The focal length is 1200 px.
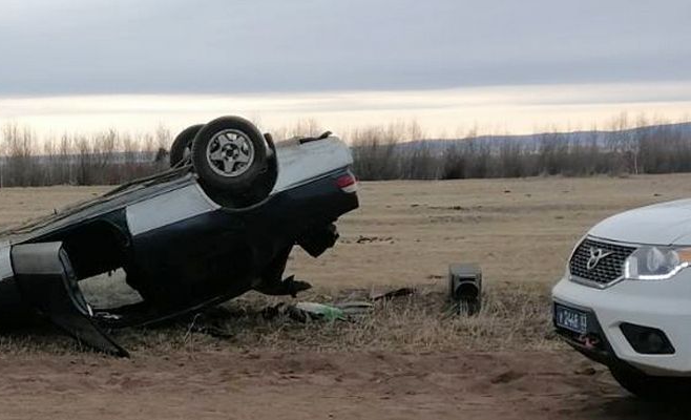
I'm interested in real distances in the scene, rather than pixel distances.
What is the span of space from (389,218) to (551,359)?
15861 millimetres

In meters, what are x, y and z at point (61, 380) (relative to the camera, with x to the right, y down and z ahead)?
(-2.05, 1.23, 8.49)

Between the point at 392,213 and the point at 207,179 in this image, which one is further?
the point at 392,213

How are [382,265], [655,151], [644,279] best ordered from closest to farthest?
[644,279]
[382,265]
[655,151]

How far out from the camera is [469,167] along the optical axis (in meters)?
60.0

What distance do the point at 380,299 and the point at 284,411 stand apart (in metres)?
4.26

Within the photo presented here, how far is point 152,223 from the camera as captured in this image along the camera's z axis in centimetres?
953

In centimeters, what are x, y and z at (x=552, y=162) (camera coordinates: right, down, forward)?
(1048, -239, 6210)

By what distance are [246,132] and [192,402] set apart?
2587 millimetres

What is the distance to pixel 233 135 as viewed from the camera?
9574 millimetres

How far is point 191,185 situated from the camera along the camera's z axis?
9.70 metres

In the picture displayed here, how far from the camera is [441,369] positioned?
902 cm

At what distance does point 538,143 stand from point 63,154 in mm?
25067

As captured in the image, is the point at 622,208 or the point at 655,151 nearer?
the point at 622,208

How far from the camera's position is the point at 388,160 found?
60676mm

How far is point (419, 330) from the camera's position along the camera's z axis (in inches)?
411

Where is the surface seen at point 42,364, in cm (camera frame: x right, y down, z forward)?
(-234, 119, 907)

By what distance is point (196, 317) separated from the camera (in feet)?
34.4

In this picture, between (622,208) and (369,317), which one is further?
(622,208)

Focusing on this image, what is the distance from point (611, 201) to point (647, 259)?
2525 cm

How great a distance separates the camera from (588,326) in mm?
6908

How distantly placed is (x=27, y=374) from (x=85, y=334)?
825mm

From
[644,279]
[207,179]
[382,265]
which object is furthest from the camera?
[382,265]
